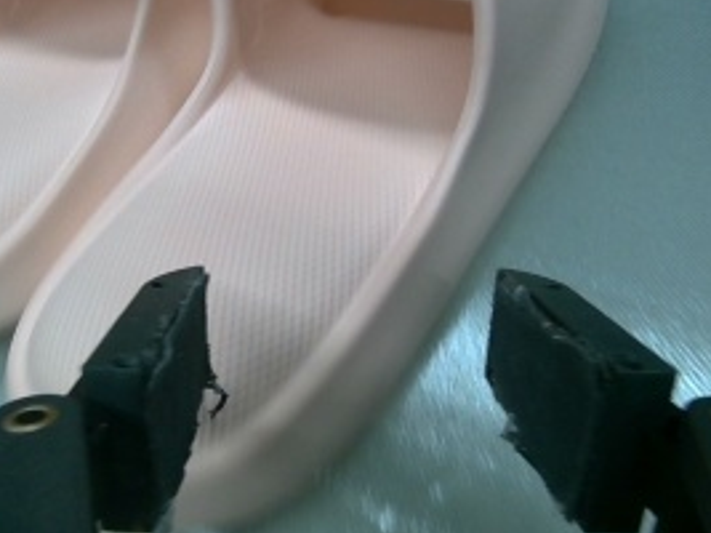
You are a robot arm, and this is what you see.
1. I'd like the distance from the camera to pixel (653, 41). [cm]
19.6cm
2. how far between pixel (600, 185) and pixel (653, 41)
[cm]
5.9cm
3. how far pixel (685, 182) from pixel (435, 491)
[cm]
11.0cm
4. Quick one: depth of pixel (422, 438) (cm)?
15.5cm
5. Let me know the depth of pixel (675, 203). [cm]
16.7cm
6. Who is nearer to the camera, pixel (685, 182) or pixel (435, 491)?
pixel (435, 491)
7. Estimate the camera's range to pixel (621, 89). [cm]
18.9cm
